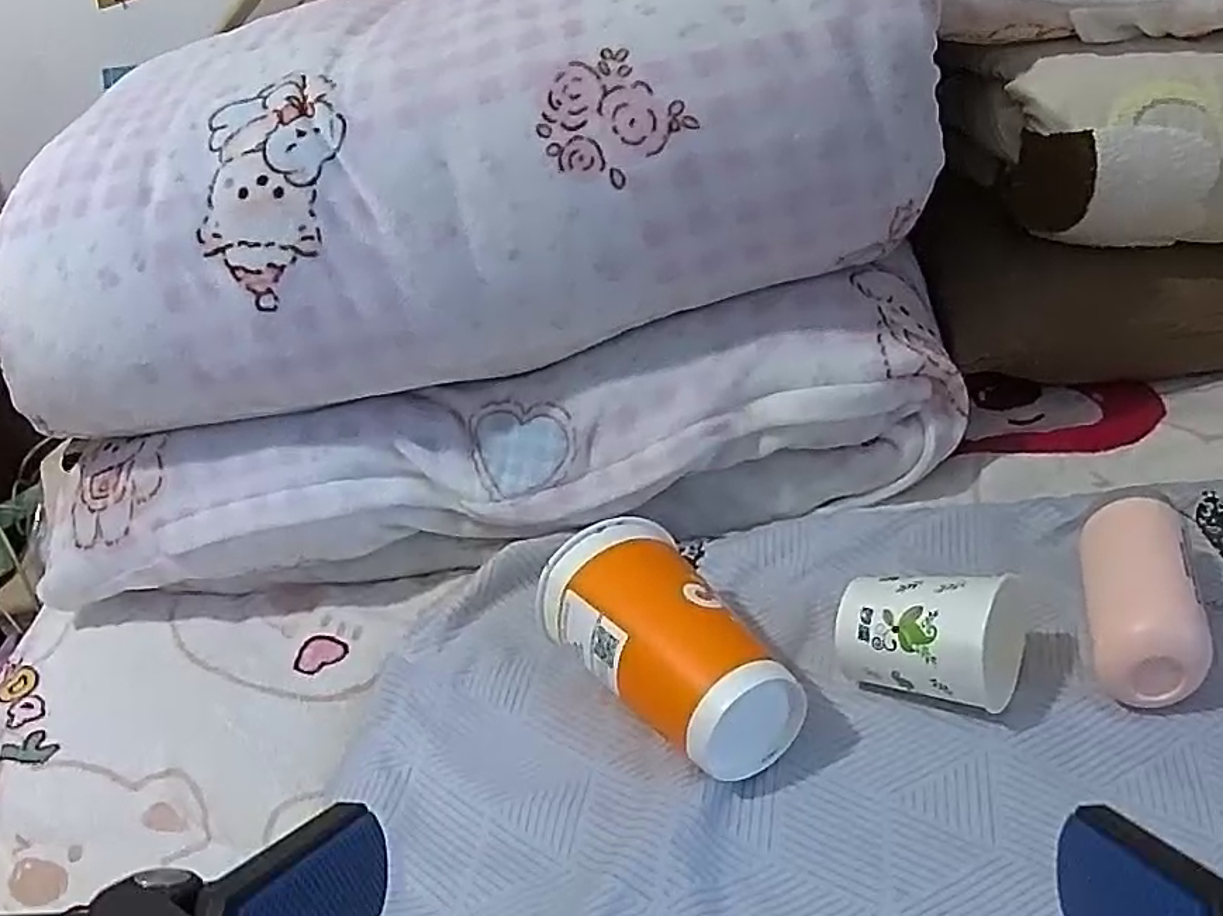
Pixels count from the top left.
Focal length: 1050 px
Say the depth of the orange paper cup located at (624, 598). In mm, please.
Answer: Maybe 508 mm.
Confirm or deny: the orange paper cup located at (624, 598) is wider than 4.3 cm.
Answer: yes
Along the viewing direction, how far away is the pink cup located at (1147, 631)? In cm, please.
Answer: 45.6 cm.
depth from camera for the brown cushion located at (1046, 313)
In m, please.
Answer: Estimated at 0.702 m.
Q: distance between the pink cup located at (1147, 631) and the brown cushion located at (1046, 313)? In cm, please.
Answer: Roughly 32.4 cm in a straight line.
